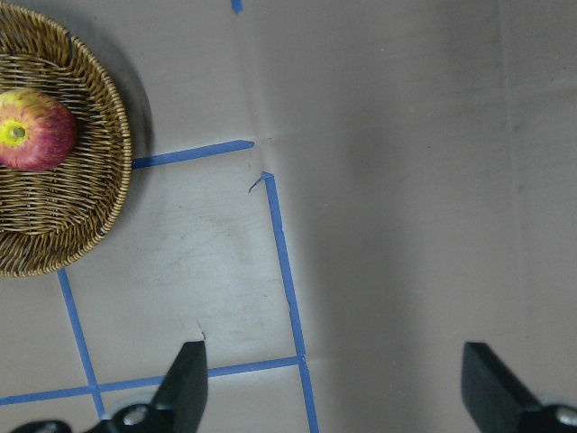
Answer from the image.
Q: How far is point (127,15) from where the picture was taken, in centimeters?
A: about 38.3 centimeters
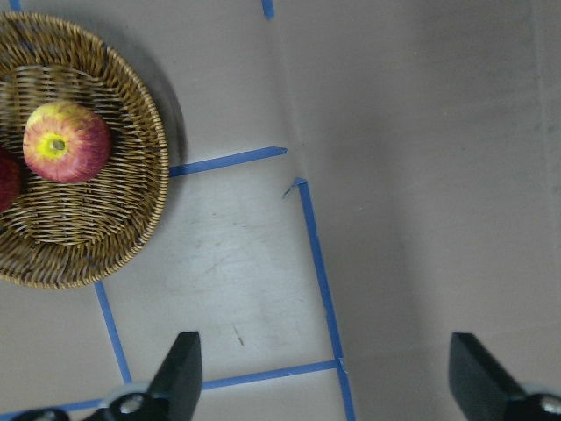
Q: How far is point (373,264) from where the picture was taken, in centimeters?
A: about 41.4 centimeters
